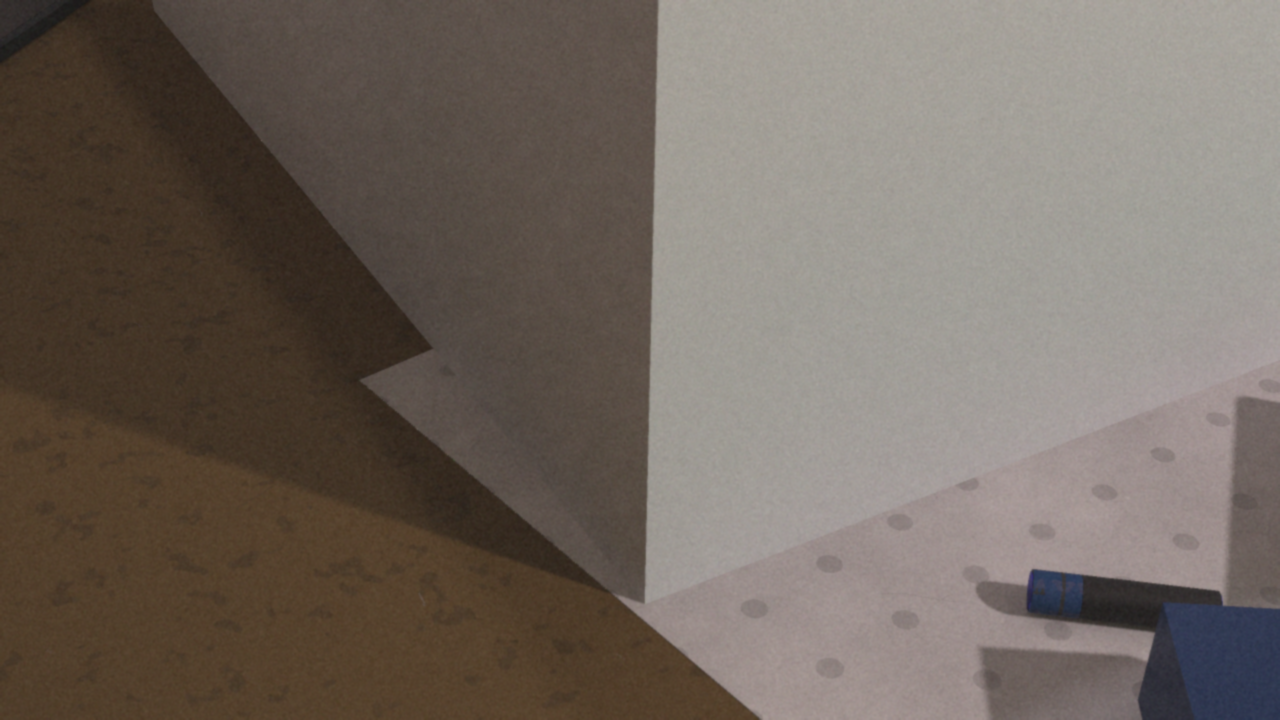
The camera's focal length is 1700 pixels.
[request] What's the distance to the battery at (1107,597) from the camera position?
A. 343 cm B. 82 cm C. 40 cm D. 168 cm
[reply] C. 40 cm
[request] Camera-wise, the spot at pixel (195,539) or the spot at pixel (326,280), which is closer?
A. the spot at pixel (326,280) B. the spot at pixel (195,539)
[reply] B. the spot at pixel (195,539)
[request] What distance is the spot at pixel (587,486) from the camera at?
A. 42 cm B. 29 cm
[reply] A. 42 cm
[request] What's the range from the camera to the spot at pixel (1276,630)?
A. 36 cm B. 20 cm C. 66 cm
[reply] A. 36 cm
